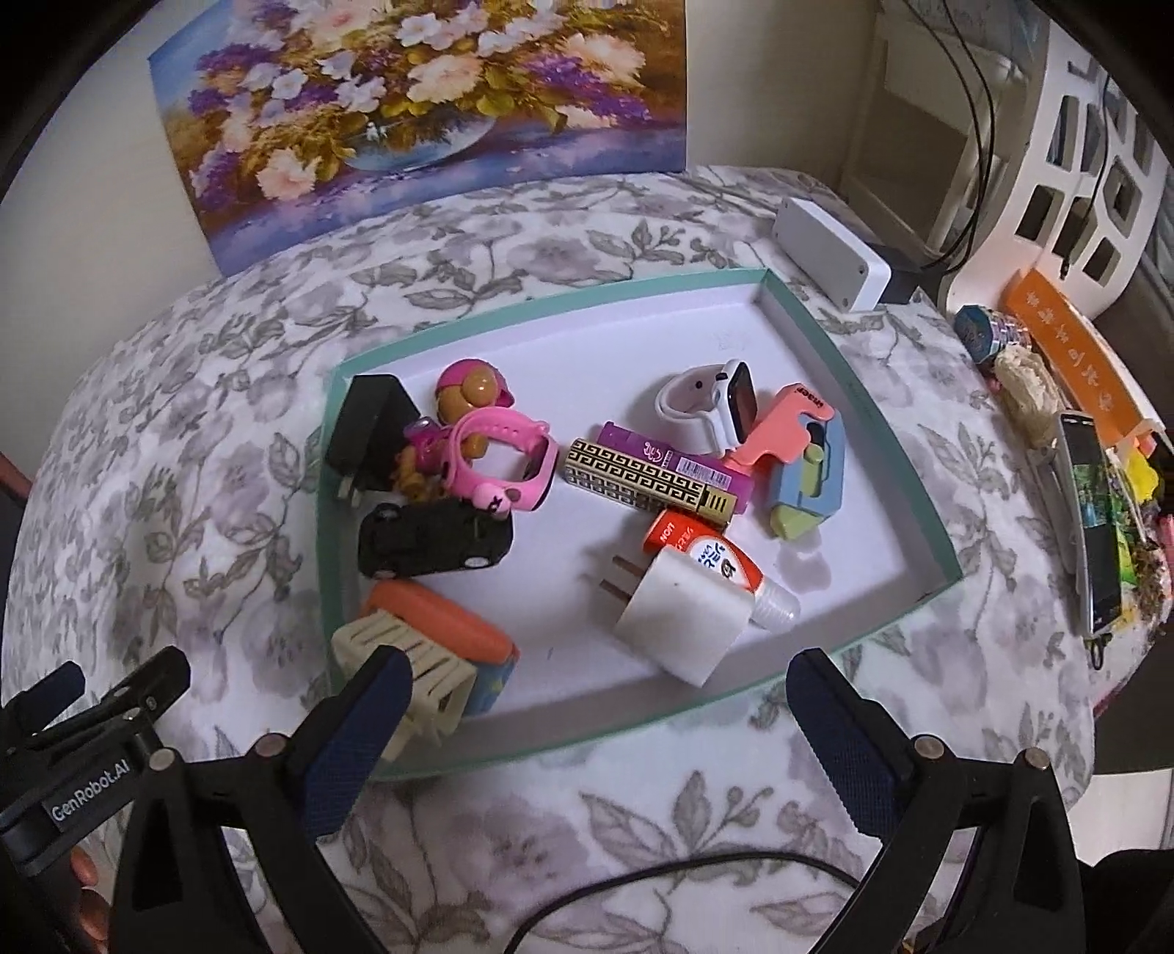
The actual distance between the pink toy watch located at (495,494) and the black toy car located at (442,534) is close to 0.034 metres.
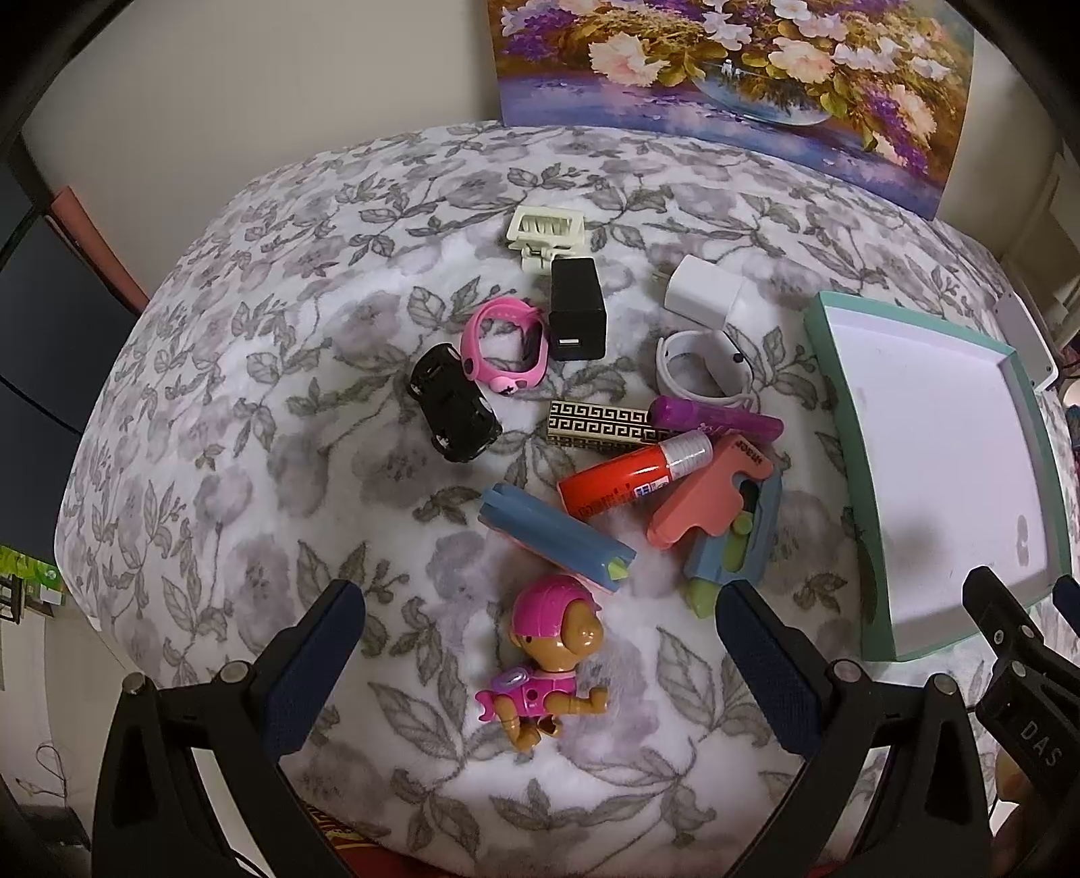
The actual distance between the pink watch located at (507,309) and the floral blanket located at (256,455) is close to 0.196 metres.
